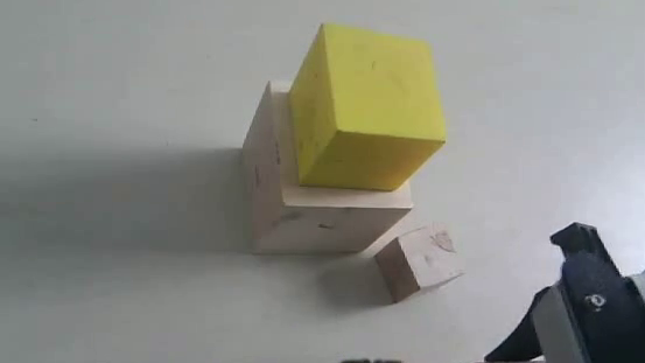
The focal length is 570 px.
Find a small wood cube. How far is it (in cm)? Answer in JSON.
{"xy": [418, 262], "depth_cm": 38.0}
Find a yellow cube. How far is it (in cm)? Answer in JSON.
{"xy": [369, 124], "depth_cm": 27.4}
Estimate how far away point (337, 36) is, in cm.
28.5
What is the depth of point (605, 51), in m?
0.60
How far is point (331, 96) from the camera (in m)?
0.27
